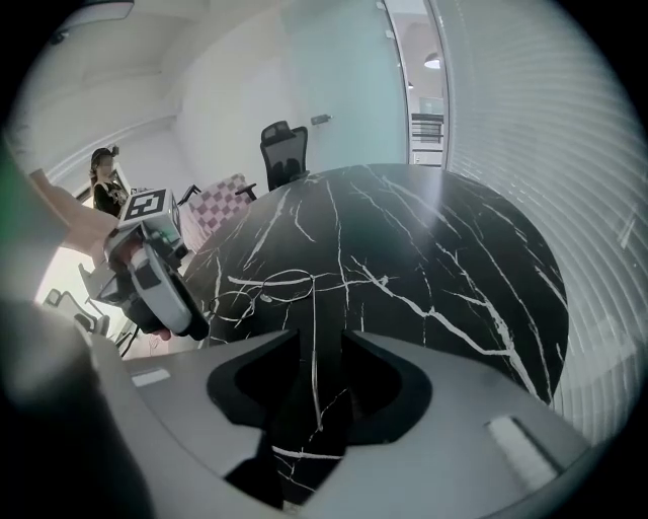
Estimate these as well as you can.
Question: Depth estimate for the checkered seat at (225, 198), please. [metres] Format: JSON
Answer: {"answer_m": 1.171}

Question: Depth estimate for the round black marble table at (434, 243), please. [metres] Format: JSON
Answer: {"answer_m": 0.187}

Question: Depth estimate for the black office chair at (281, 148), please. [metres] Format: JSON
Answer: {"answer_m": 1.261}

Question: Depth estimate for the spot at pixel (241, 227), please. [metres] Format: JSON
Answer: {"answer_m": 0.377}

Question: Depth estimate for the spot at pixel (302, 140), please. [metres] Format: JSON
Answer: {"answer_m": 1.190}

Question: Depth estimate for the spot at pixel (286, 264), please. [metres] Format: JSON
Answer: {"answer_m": 0.229}

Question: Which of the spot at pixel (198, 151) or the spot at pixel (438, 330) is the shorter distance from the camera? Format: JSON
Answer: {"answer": "spot at pixel (438, 330)"}

